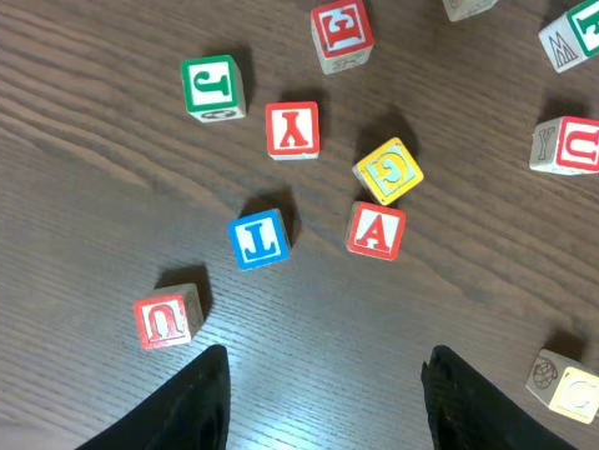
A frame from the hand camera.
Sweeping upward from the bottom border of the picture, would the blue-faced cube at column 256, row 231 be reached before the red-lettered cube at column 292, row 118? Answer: yes
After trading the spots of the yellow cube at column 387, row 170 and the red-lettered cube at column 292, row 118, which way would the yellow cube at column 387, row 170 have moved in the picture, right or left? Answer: left
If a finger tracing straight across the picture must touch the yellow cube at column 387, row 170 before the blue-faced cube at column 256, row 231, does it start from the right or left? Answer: right
